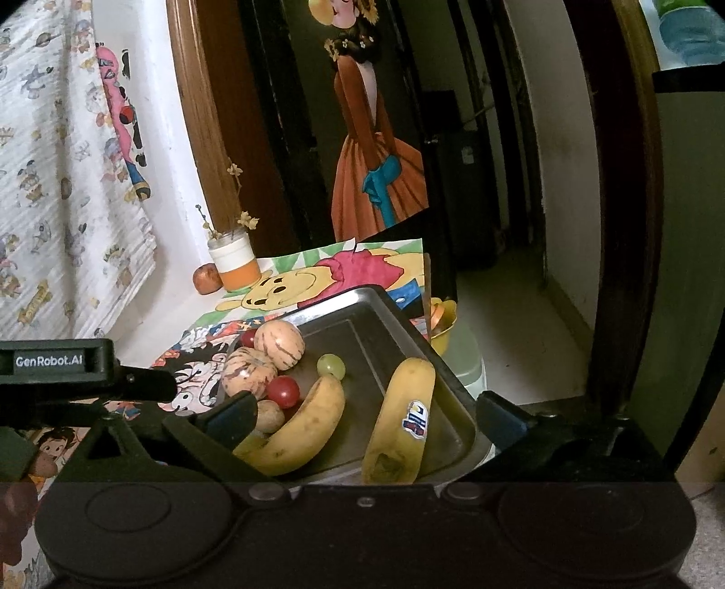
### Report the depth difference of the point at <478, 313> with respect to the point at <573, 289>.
387 mm

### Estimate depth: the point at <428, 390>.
234 mm

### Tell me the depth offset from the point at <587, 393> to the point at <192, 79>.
-429 mm

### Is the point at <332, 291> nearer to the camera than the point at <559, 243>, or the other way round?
the point at <332, 291>

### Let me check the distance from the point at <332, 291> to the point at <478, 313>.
1249 mm

